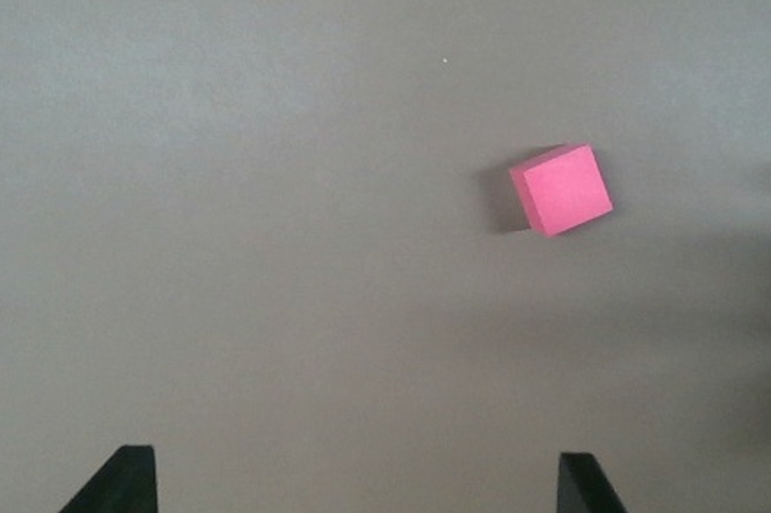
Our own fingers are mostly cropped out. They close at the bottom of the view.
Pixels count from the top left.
Relative to where the gripper currently aims, the pink cube lies 14.2 cm to the right and 6.3 cm up.
Only counting the approach direction, the pink cube is forward of the fingertip plane by 40.6 cm.
